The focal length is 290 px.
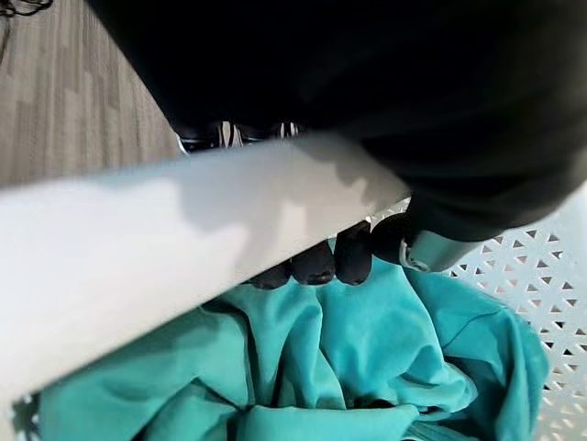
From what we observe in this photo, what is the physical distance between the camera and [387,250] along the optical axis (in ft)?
0.33

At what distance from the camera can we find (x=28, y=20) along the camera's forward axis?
28.86 inches

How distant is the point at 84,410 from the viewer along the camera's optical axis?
0.10 meters

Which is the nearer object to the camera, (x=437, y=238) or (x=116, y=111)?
(x=437, y=238)

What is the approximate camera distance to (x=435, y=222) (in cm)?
7.8

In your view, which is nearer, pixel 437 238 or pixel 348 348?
pixel 437 238

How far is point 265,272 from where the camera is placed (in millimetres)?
92

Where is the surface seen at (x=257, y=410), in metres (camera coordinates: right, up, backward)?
(-0.018, -0.073, -0.122)

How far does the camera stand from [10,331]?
0.05m

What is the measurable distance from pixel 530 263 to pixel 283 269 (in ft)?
0.68

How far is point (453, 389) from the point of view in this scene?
0.557ft

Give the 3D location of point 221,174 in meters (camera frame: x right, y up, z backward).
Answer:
(-0.017, 0.014, -0.064)

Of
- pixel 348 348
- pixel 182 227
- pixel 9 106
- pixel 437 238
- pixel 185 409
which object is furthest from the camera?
pixel 9 106

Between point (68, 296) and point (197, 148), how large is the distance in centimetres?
6.4

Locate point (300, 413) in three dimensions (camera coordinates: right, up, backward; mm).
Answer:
(0, -77, -126)

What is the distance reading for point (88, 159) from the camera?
2.541 ft

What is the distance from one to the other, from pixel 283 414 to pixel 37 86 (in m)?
1.00

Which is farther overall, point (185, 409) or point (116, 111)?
point (116, 111)

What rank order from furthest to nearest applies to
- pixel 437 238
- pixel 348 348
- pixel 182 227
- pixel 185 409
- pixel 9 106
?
pixel 9 106
pixel 348 348
pixel 185 409
pixel 437 238
pixel 182 227

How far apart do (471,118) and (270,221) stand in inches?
1.82

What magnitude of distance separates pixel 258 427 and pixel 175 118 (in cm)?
12.0

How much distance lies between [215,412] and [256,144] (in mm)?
108

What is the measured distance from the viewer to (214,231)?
6.5cm
